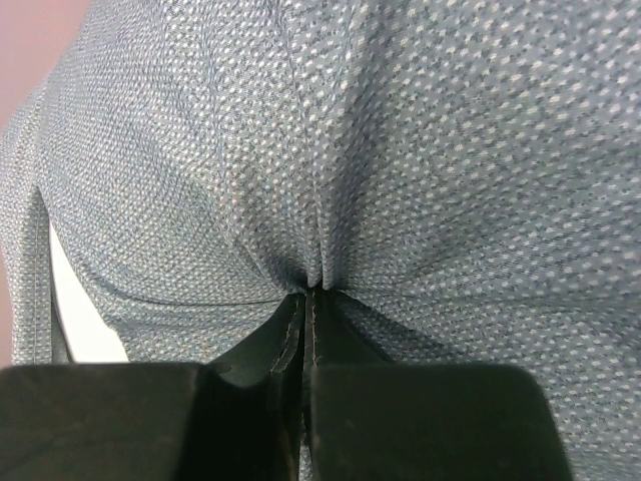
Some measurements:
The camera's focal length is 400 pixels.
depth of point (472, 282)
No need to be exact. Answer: 9 cm
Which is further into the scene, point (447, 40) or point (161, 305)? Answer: point (161, 305)
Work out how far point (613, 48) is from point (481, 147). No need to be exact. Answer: 3 cm
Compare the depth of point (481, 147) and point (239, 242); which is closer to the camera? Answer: point (481, 147)
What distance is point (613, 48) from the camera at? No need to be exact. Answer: 7 cm
